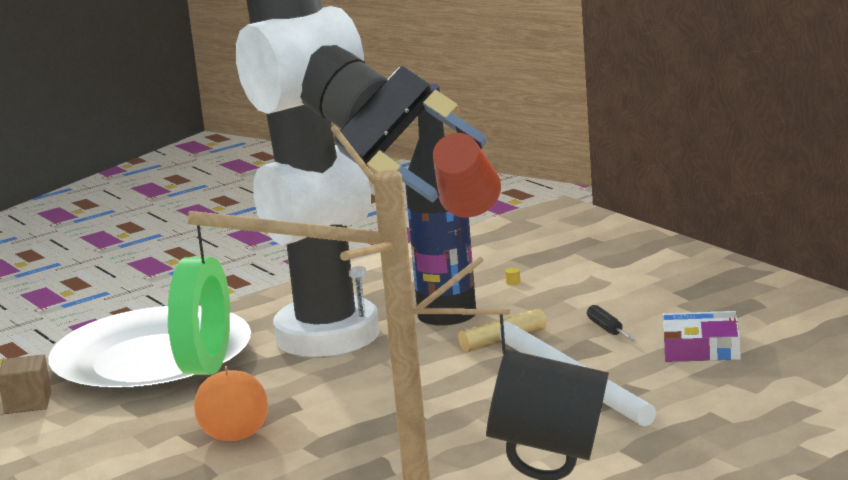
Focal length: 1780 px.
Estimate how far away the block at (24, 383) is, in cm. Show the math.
Real size ~ 6.3 cm
Edges: (21, 357), (28, 410)
Apparent size = sqrt((28 - 21)**2 + (410 - 357)**2) = 53 px
Depth = focal length * real size / apparent size = 1780 * 6.3 / 53 = 211.6 cm
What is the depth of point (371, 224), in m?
5.091
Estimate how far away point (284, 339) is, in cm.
219.6
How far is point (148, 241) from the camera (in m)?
5.117
